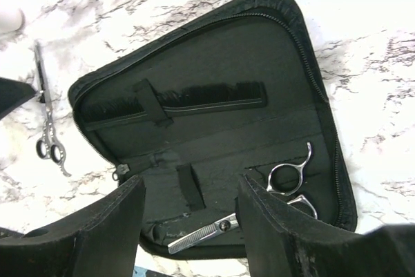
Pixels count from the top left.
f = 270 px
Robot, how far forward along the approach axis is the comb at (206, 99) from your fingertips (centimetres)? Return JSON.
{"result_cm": 8.8}

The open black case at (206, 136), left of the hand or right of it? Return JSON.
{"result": "right"}

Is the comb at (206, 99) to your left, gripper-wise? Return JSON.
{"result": false}

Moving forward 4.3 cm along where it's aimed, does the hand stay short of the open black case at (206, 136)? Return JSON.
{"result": true}

